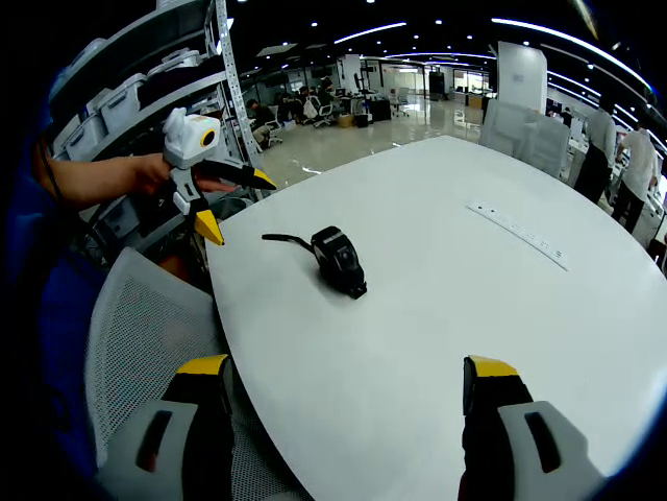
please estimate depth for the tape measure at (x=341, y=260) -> 12.3 inches
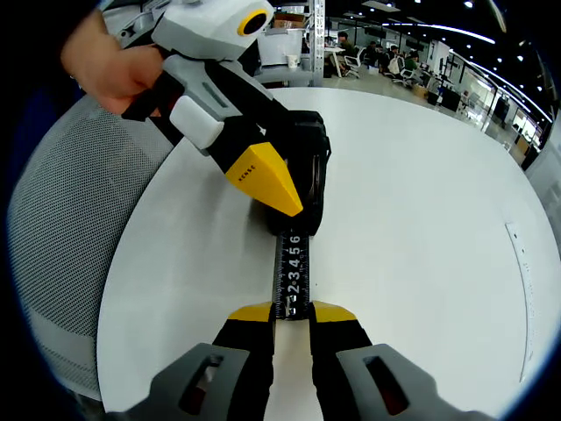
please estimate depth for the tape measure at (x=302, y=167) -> 4.7 inches
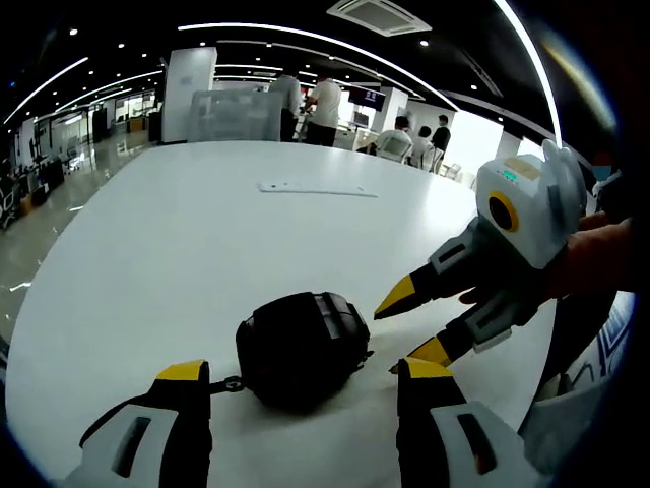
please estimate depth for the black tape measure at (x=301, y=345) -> 4.1 inches
